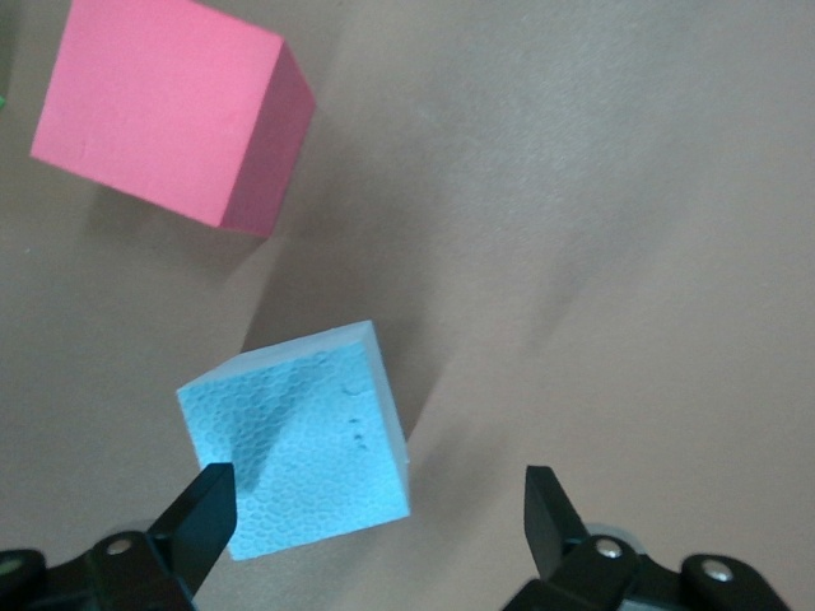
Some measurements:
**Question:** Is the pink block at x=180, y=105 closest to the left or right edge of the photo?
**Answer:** Left

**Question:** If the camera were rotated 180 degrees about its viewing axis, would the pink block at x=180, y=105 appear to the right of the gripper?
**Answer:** Yes

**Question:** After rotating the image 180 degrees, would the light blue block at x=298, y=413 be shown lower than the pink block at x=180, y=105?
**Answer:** No

